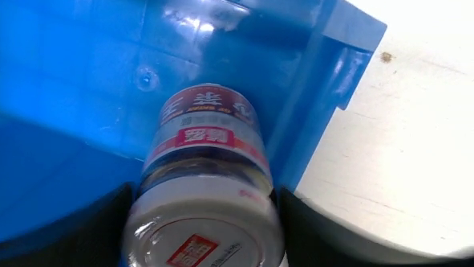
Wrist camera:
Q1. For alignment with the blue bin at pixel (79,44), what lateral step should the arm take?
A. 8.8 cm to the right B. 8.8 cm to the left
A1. B

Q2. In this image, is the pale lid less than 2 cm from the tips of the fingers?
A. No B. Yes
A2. A

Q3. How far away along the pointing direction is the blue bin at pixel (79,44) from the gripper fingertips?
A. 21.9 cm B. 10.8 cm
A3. B

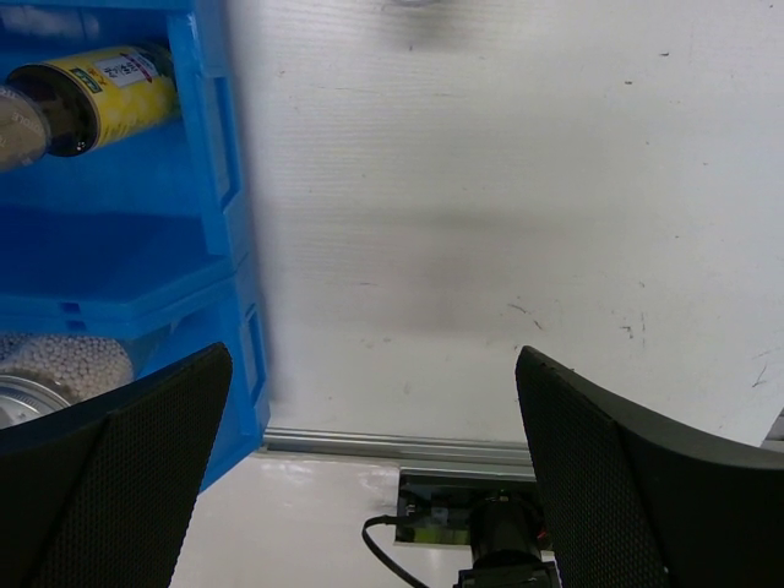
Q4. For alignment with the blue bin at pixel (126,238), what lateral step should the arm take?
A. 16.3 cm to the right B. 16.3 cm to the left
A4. B

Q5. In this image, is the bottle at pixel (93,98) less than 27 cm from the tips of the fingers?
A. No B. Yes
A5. B

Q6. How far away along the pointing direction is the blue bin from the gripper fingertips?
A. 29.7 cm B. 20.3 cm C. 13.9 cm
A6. C

